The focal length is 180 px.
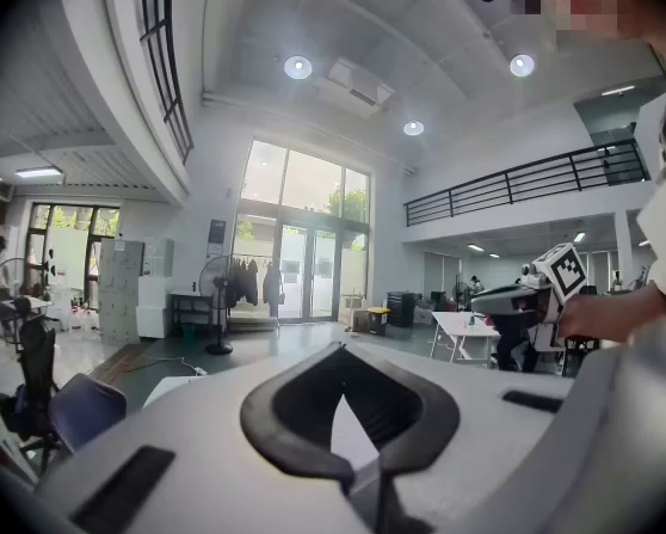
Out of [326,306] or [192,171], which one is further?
[326,306]

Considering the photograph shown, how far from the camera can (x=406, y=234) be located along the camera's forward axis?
5505 mm

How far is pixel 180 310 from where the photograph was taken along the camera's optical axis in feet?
8.98

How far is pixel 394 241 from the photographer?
17.928 feet

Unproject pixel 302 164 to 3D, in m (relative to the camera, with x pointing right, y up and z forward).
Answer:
(-0.832, 2.724, 4.351)

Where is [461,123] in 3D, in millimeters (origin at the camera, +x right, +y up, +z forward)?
(3518, 3941, 3427)

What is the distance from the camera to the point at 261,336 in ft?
10.87

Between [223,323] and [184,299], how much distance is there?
34.34 inches

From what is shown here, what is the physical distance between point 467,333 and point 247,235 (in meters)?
4.14

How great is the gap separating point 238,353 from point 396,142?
6783 millimetres

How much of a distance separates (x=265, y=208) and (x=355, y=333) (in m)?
3.47

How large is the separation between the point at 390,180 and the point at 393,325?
15.028 feet

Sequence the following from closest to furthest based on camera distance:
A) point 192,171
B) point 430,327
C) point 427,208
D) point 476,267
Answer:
1. point 192,171
2. point 430,327
3. point 427,208
4. point 476,267

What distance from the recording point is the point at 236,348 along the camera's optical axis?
2.63 meters

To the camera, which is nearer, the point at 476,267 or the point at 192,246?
the point at 192,246

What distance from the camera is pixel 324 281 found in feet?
15.18

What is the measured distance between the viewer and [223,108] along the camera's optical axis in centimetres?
299.7

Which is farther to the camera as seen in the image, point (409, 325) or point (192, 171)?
point (409, 325)

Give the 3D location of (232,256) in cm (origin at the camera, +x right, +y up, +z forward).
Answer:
(-199.7, 19.7, 332.8)

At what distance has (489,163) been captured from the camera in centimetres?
309.8

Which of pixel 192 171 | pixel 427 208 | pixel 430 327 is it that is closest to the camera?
pixel 192 171

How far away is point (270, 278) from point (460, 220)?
475.0 centimetres

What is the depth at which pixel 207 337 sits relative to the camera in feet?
9.13
